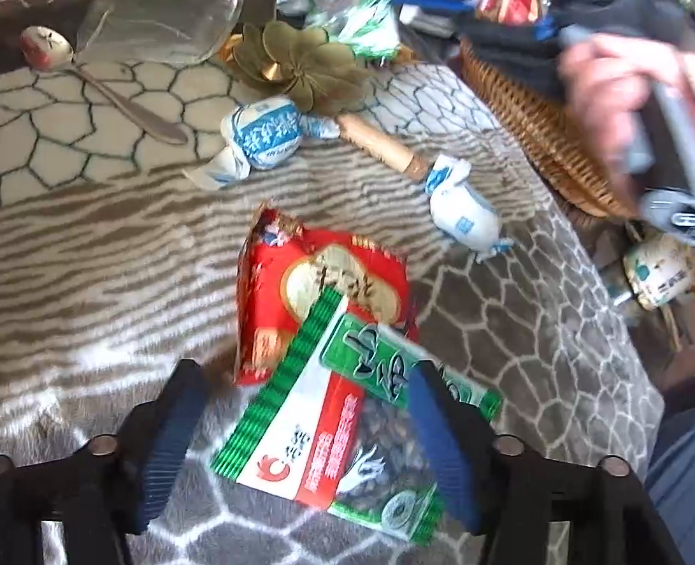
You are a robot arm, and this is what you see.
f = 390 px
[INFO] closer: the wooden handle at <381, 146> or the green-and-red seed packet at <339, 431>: The green-and-red seed packet
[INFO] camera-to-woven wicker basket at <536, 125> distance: 32.0 cm
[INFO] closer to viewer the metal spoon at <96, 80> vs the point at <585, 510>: The point at <585, 510>
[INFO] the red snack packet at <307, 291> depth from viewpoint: 13.3 cm
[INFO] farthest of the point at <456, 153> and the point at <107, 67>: The point at <456, 153>
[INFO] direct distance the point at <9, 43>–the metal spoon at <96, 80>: 7.9 cm
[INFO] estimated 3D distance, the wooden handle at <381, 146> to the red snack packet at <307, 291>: 12.2 cm
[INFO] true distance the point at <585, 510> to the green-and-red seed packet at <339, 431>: 8.1 cm
